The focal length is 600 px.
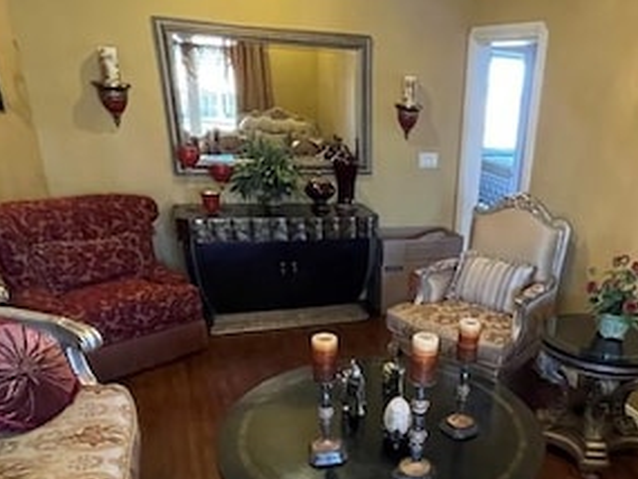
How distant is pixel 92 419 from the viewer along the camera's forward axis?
7.41 ft

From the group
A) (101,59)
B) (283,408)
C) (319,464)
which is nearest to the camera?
(319,464)

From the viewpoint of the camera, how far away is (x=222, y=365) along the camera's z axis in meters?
3.82

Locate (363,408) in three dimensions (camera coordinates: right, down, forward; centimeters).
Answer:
(16, 62, 213)

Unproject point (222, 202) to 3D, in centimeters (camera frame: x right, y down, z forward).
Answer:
(-61, -21, 456)

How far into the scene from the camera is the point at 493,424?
6.63 ft

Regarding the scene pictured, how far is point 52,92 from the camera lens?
4278 millimetres

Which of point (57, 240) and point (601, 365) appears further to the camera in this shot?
point (57, 240)

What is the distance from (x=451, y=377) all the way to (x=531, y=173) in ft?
6.51

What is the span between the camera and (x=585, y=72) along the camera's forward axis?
335 cm

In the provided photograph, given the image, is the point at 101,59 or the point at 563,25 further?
the point at 101,59

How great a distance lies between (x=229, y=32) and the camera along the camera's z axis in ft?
14.6

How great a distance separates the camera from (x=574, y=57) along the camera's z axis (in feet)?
11.4

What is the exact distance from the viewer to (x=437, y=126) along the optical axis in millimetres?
4829

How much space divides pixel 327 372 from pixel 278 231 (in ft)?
7.73

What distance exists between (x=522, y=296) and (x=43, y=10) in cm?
319

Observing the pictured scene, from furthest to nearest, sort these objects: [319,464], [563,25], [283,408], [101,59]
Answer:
[101,59], [563,25], [283,408], [319,464]

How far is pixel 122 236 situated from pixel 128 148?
0.65 m

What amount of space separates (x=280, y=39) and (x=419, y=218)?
1.59 m

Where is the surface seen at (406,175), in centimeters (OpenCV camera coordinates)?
(72, -47, 486)

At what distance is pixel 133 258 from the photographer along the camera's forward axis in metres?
4.11

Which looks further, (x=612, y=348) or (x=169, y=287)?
(x=169, y=287)

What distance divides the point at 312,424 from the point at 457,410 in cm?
53
